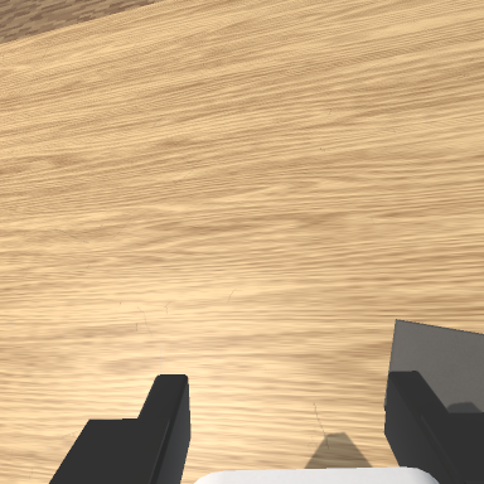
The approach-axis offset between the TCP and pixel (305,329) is 7.1cm.
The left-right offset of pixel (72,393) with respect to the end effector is 11.0cm left.
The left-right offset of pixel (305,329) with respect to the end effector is 1.4cm right.
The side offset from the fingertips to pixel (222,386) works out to 2.7cm left.
